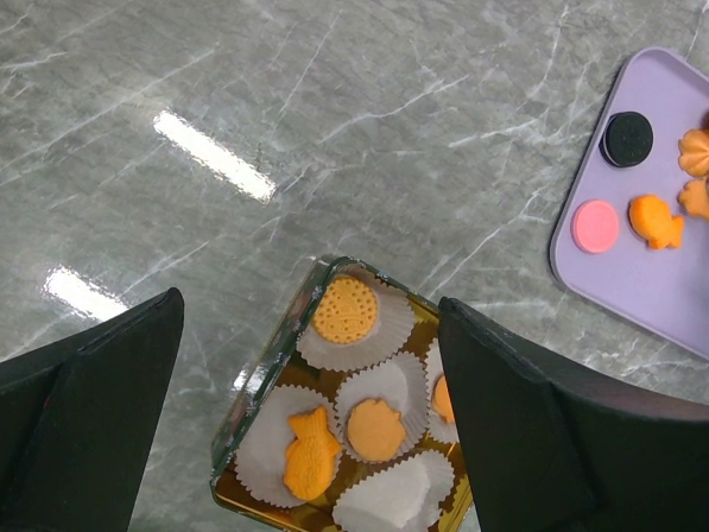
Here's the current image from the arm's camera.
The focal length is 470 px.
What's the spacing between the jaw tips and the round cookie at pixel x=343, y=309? 179 millimeters
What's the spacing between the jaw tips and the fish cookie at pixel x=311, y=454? 206 millimeters
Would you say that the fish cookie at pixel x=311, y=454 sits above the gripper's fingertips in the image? no
